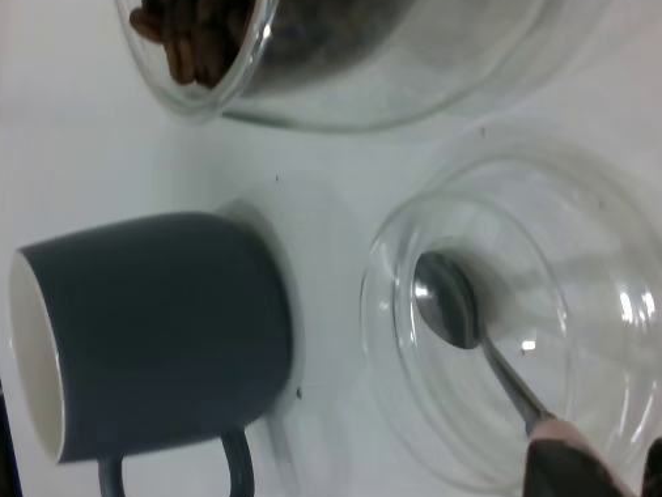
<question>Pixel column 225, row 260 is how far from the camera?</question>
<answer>approximately 28.9 centimeters</answer>
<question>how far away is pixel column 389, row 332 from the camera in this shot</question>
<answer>approximately 24.9 centimeters</answer>
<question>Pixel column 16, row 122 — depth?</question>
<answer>approximately 62.1 centimeters</answer>
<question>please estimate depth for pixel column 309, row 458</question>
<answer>approximately 30.2 centimeters</answer>
